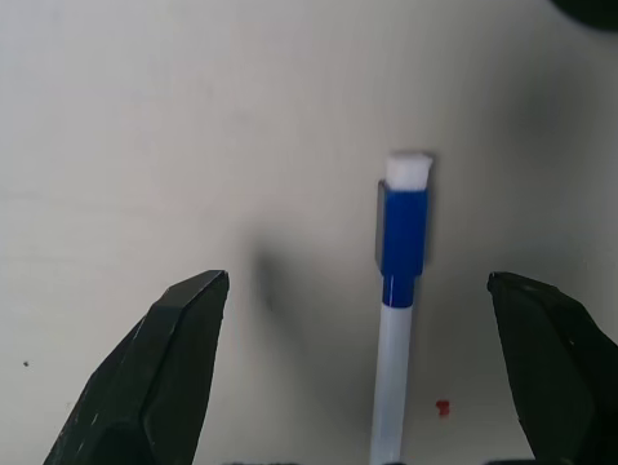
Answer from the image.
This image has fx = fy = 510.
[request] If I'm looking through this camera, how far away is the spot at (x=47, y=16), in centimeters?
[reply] 12.3 centimeters
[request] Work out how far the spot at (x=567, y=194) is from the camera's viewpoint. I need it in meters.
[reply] 0.140 meters
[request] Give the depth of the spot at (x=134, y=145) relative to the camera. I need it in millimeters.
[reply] 133 millimeters
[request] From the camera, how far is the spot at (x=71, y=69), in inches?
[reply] 5.0 inches
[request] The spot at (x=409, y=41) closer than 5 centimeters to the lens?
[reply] No
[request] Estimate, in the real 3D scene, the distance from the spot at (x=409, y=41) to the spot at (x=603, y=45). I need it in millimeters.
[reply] 49 millimeters
